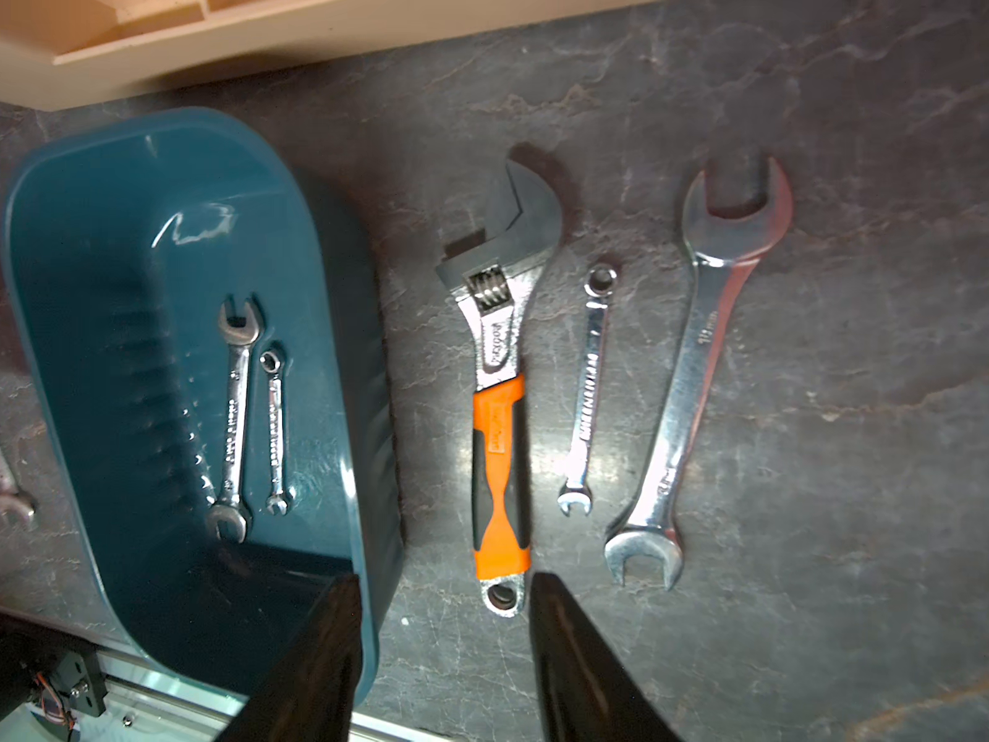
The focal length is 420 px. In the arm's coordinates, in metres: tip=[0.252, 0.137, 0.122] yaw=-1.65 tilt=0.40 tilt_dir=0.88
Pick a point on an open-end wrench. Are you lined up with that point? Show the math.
Open-end wrench: pixel (230, 519)
Where the gripper would land: (516, 433)
Offset right in the image ≈ -0.180 m
Offset up in the image ≈ -0.082 m
Image right, in the arm's axes = (cos(yaw), sin(yaw)) = (cos(-1.65), sin(-1.65)) = (-0.079, -0.997)
Image up, in the arm's axes = (-sin(yaw), cos(yaw)) = (0.997, -0.079)
Move = offset right × image right + offset up × image up = -0.180 × (-0.079, -0.997) + (-0.082) × (0.997, -0.079) = (-0.068, 0.186) m
Goal = tip + move = (0.252, 0.137) + (-0.068, 0.186) = (0.184, 0.323) m
Length of the move = √((-0.068)² + 0.186²) = 0.198 m
Lined up (within 0.02 m)? 0.198 ≥ 0.02, so no
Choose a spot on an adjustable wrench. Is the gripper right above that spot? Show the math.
Adjustable wrench: pixel (489, 276)
Where the gripper would land: (516, 433)
Offset right in the image ≈ -0.014 m
Offset up in the image ≈ 0.065 m
Image right, in the arm's axes = (cos(yaw), sin(yaw)) = (cos(-1.65), sin(-1.65)) = (-0.079, -0.997)
Image up, in the arm's axes = (-sin(yaw), cos(yaw)) = (0.997, -0.079)
Move = offset right × image right + offset up × image up = -0.014 × (-0.079, -0.997) + 0.065 × (0.997, -0.079) = (0.066, 0.009) m
Goal = tip + move = (0.252, 0.137) + (0.066, 0.009) = (0.318, 0.146) m
Length of the move = √(0.066² + 0.009²) = 0.067 m
Lined up (within 0.02 m)? 0.067 ≥ 0.02, so no
